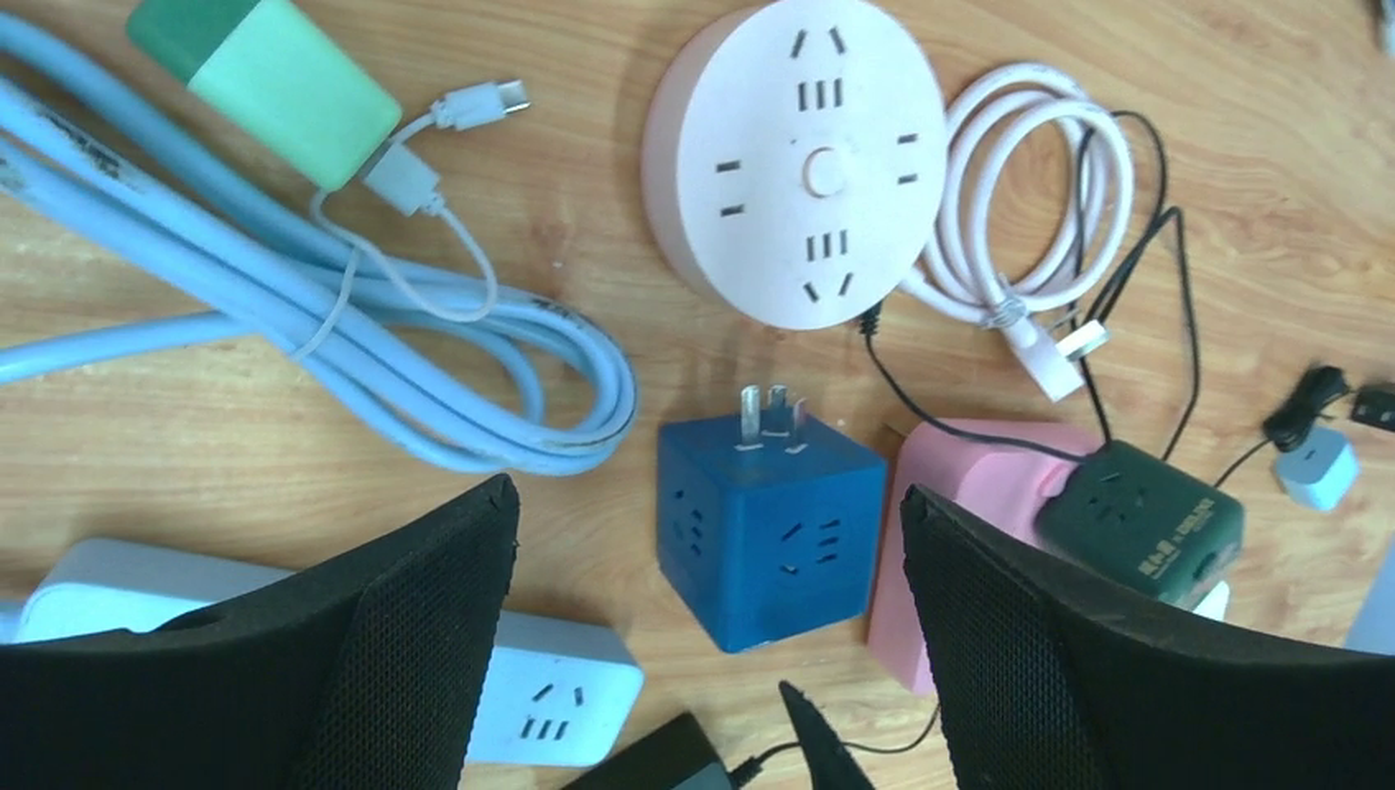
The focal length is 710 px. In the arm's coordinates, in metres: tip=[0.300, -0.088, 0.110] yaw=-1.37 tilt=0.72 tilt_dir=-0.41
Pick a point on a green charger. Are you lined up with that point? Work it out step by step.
Green charger: pixel (244, 50)
Spot straight below the gripper: (587, 386)
Gap right in the image ≈ -0.076 m
Gap up in the image ≈ 0.086 m
Image right, in the arm's axes = (cos(yaw), sin(yaw)) = (cos(-1.37), sin(-1.37)) = (0.199, -0.980)
Image up, in the arm's axes = (-sin(yaw), cos(yaw)) = (0.980, 0.199)
Move = gap right · image right + gap up · image up = -0.076 · (0.199, -0.980) + 0.086 · (0.980, 0.199) = (0.069, 0.092) m
Goal = tip + move = (0.300, -0.088) + (0.069, 0.092) = (0.369, 0.004) m
Distance to move = √(0.069² + 0.092²) = 0.115 m
Lined up (within 0.02 m)? 0.115 ≥ 0.02, so no
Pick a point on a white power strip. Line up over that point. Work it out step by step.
White power strip: pixel (565, 682)
Spot straight below the gripper: (587, 386)
Gap right in the image ≈ -0.014 m
Gap up in the image ≈ -0.101 m
Image right, in the arm's axes = (cos(yaw), sin(yaw)) = (cos(-1.37), sin(-1.37)) = (0.199, -0.980)
Image up, in the arm's axes = (-sin(yaw), cos(yaw)) = (0.980, 0.199)
Move = gap right · image right + gap up · image up = -0.014 · (0.199, -0.980) + (-0.101) · (0.980, 0.199) = (-0.102, -0.006) m
Goal = tip + move = (0.300, -0.088) + (-0.102, -0.006) = (0.198, -0.094) m
Distance to move = √((-0.102)² + (-0.006)²) = 0.102 m
Lined up before the move (within 0.02 m)? 0.102 ≥ 0.02, so no
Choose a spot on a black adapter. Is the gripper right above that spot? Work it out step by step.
Black adapter: pixel (1140, 522)
Spot straight below the gripper: (587, 386)
Gap right in the image ≈ 0.211 m
Gap up in the image ≈ -0.066 m
Image right, in the arm's axes = (cos(yaw), sin(yaw)) = (cos(-1.37), sin(-1.37)) = (0.199, -0.980)
Image up, in the arm's axes = (-sin(yaw), cos(yaw)) = (0.980, 0.199)
Move = gap right · image right + gap up · image up = 0.211 · (0.199, -0.980) + (-0.066) · (0.980, 0.199) = (-0.023, -0.220) m
Goal = tip + move = (0.300, -0.088) + (-0.023, -0.220) = (0.277, -0.308) m
Distance to move = √((-0.023)² + (-0.220)²) = 0.221 m
Lined up (within 0.02 m)? 0.221 ≥ 0.02, so no
